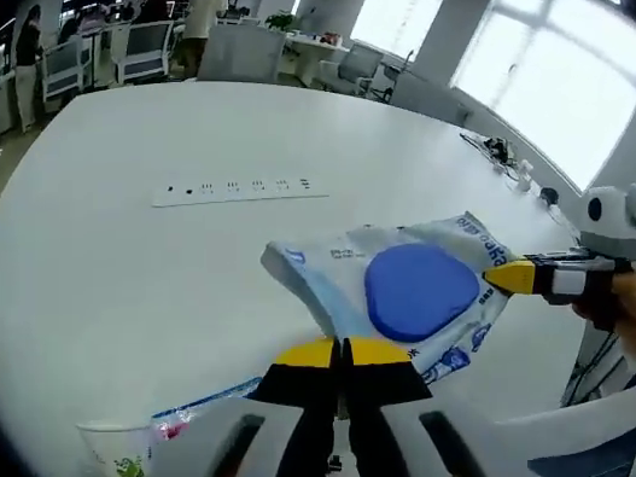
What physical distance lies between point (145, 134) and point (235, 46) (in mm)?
1078

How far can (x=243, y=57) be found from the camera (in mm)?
1124

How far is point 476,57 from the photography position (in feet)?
5.624

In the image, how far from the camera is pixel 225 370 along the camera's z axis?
21.6 centimetres

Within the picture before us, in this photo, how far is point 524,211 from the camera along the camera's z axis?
2.361 feet

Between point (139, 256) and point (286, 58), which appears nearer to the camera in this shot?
point (139, 256)

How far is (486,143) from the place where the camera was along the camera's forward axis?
1.192 meters

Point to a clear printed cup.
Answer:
(117, 464)

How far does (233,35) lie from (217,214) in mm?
1344

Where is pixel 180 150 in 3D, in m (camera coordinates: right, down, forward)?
(-0.266, -0.161, 0.413)

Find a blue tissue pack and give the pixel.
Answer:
(208, 402)

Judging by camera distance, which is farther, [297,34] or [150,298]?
[297,34]

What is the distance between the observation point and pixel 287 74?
374.6 centimetres

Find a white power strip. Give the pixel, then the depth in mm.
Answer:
(238, 190), 386 mm

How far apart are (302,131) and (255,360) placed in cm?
51.7

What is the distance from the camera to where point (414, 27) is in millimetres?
2264

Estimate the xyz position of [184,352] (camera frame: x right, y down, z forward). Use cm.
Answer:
(-13.7, 11.5, 21.3)

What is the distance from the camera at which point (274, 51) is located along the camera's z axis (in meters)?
1.151

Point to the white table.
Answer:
[129,277]

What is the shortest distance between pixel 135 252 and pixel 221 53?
1.350 meters

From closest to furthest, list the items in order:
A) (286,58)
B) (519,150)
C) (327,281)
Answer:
(327,281) → (519,150) → (286,58)
